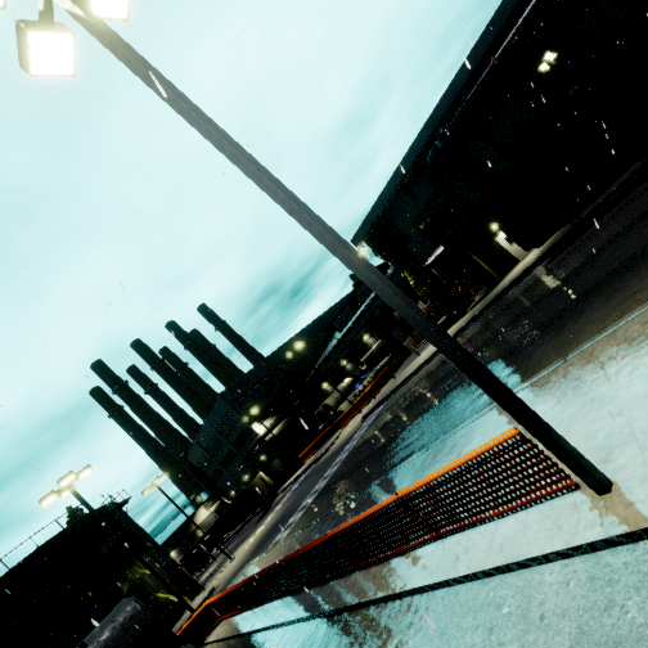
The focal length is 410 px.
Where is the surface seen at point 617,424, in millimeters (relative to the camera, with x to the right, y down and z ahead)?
(4095, 1412, 5409)

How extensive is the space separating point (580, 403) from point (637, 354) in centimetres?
117

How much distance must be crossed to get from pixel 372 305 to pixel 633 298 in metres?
39.2

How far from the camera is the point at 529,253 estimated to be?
1075 inches

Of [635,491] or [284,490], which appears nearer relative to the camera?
[635,491]

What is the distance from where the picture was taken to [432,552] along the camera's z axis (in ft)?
22.9

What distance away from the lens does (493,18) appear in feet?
73.2

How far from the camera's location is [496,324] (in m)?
19.5

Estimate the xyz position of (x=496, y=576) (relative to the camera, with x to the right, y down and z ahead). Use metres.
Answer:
(2.38, 3.47, 5.31)

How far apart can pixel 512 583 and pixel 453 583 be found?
1226 millimetres

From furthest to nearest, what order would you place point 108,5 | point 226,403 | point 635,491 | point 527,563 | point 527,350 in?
point 226,403
point 527,350
point 108,5
point 527,563
point 635,491

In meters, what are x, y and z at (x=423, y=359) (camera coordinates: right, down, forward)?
(7.82, 2.83, 31.46)

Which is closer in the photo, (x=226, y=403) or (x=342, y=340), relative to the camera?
(x=342, y=340)

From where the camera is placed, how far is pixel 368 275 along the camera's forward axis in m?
5.11

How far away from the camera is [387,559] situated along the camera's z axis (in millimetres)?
8264

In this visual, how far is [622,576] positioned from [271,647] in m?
10.1

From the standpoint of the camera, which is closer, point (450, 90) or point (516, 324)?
point (516, 324)

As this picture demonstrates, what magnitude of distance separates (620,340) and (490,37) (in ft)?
73.2

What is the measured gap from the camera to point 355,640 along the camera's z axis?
23.5 ft

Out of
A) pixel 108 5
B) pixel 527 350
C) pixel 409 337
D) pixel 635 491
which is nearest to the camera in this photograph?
pixel 635 491

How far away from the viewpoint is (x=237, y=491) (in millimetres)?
69647

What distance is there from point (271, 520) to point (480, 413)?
3114cm

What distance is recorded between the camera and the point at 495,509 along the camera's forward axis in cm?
634
